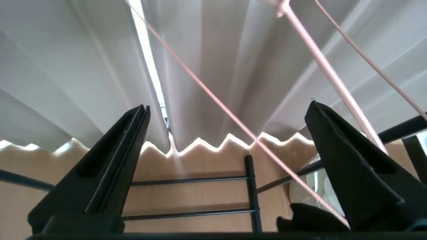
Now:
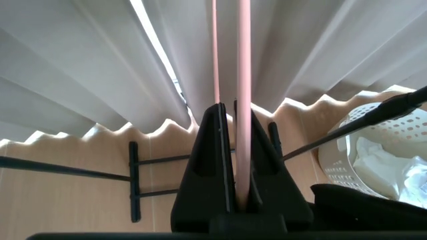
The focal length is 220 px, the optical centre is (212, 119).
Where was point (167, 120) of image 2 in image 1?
[146, 142]
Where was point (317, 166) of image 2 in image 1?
[287, 200]
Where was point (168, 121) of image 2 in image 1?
[147, 144]
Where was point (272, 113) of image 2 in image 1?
[249, 146]
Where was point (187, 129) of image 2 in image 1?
[165, 154]
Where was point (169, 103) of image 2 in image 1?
[152, 126]
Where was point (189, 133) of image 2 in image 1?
[167, 157]
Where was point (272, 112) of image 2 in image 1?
[249, 144]
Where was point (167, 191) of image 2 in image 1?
[140, 217]
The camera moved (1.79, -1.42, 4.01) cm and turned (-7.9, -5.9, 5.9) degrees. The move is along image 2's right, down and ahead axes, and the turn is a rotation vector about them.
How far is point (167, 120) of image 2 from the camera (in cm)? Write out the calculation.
In image 1: (146, 142)
Lens distortion: small
With the camera's turn undone = (146, 142) rotated by (7.9, 5.9, -5.9) degrees = (171, 117)
Parallax in x = 171 - 167 = 4 px, too small to triangulate
Estimated depth ≈ 122.7 cm
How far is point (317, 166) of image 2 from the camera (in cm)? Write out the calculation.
In image 1: (287, 200)
Lens distortion: small
With the camera's turn undone = (287, 200) rotated by (7.9, 5.9, -5.9) degrees = (316, 161)
Parallax in y = 161 - 166 = -5 px, too small to triangulate
Estimated depth ≈ 111.0 cm
